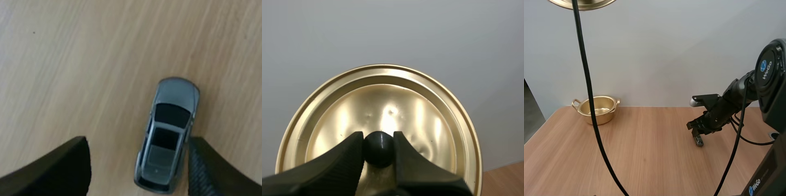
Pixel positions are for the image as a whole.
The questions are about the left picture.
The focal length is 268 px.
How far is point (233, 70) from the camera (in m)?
0.170
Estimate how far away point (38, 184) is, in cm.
8.5
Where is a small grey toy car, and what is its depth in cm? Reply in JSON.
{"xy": [167, 134], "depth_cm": 14.7}
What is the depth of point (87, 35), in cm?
18.4
